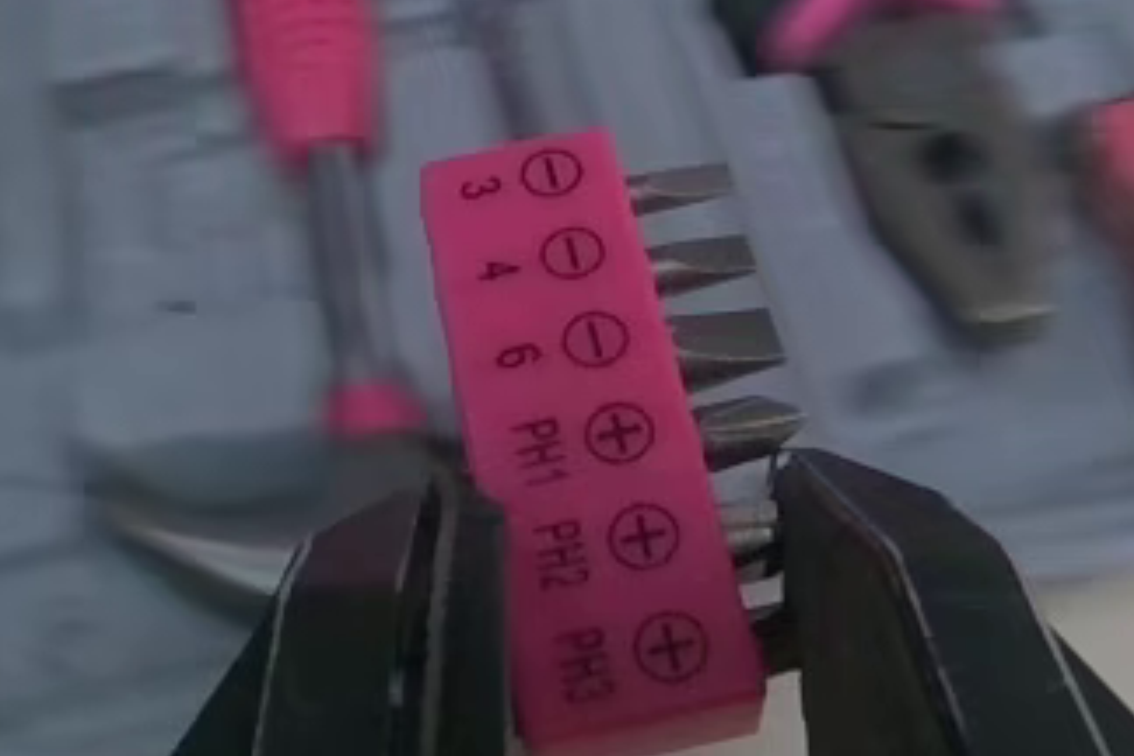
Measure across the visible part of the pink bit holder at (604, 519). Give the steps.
Physical size ≈ 4.9 cm
Opposite edges: (528, 140), (651, 754)
Size in pixels = sqrt((651 - 528)^2 + (754 - 140)^2) = 626 px
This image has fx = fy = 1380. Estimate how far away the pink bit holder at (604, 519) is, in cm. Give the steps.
Distance = focal length * physical size / size in pixels = 1380 * 4.9 / 626 = 10.8 cm
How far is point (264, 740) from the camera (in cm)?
6.6
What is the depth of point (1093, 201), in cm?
19.7
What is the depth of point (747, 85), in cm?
20.3
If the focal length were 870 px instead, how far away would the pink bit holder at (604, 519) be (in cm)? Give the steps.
Distance = focal length * physical size / size in pixels = 870 * 4.9 / 626 = 6.8 cm
